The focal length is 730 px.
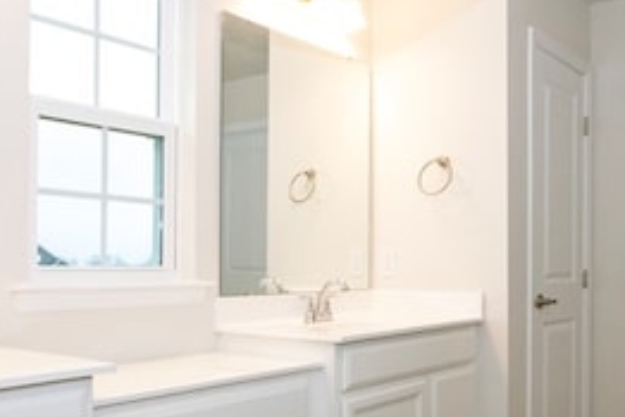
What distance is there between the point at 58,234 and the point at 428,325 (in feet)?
4.21

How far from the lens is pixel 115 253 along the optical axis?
2.34 meters

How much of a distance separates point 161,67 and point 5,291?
0.94 metres

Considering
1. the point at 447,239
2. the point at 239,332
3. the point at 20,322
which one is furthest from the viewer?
the point at 447,239

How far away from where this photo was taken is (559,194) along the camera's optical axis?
3.32m

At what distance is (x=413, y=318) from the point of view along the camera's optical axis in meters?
2.95

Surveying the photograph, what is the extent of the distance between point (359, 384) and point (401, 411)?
28cm

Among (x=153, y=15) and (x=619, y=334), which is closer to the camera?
(x=153, y=15)

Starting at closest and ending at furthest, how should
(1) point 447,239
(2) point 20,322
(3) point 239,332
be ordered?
(2) point 20,322 → (3) point 239,332 → (1) point 447,239

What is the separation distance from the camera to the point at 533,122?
10.1ft

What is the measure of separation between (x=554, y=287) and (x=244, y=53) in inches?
67.4

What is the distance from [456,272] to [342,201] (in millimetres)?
574

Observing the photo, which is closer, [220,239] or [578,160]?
[220,239]

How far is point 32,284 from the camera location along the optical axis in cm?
208

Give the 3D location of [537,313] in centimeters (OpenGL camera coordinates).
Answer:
(99, -46, -309)

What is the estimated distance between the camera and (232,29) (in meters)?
2.71

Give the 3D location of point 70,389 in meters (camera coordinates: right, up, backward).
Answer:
(-0.51, -0.39, -1.56)

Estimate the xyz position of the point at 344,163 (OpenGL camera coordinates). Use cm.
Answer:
(15, 19, -315)

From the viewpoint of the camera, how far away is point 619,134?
359 cm

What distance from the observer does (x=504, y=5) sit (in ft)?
9.62

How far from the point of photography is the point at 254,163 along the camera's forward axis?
9.04 ft

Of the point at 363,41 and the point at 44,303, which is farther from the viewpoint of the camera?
the point at 363,41

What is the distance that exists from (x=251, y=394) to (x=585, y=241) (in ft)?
7.28
